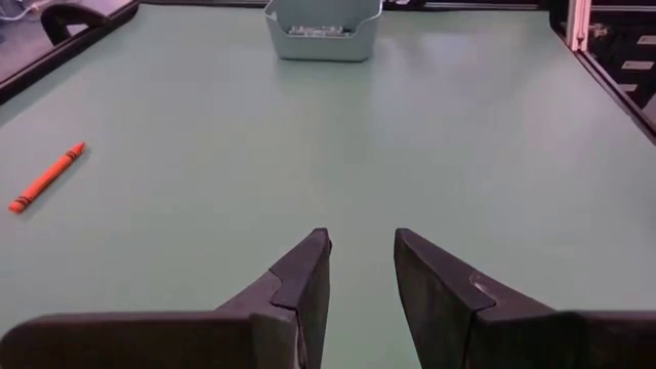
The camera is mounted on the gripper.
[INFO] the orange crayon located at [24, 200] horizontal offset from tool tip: Left 259 mm
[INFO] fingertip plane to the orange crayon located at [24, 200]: 149 mm
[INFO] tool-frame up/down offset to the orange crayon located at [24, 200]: Down 45 mm
